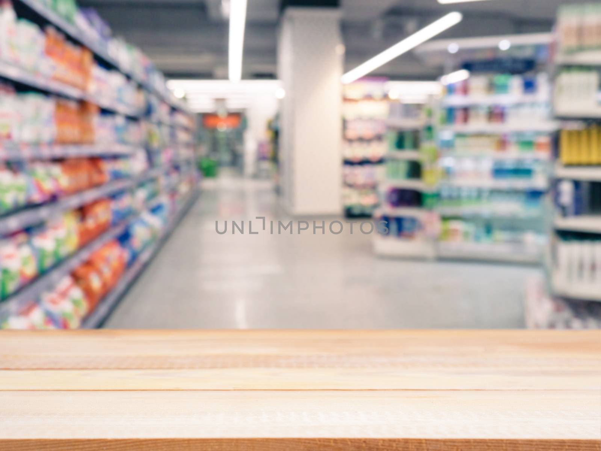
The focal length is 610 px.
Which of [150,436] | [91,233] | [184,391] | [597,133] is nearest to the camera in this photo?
[150,436]

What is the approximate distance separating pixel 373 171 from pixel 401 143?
3487mm

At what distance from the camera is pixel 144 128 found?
21.3 ft

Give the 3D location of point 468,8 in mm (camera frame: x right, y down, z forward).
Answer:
(3130, -4041, 11422)

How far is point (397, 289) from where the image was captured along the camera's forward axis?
4914mm

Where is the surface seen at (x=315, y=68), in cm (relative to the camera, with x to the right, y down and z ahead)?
(24, -252, 982)

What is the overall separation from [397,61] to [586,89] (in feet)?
48.8

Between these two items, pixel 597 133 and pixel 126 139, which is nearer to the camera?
pixel 597 133

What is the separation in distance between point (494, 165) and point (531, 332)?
5133 mm

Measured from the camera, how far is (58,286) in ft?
11.0

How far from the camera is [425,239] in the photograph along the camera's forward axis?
6.31 metres

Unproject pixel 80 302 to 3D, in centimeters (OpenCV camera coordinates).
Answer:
(-124, 43, 345)

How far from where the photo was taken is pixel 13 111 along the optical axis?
2.72 m

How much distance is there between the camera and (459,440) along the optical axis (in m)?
0.86

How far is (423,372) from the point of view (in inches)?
43.8

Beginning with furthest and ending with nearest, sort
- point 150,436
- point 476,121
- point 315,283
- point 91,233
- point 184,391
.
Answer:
point 476,121 > point 315,283 > point 91,233 > point 184,391 > point 150,436

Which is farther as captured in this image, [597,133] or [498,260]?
[498,260]

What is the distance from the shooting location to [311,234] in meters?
8.12

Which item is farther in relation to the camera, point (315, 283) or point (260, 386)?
point (315, 283)

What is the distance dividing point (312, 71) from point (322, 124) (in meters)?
0.86

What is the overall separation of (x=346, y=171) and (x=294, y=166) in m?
0.85

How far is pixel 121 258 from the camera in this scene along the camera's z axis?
4.68 meters

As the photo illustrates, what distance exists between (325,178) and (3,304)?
7.71 m
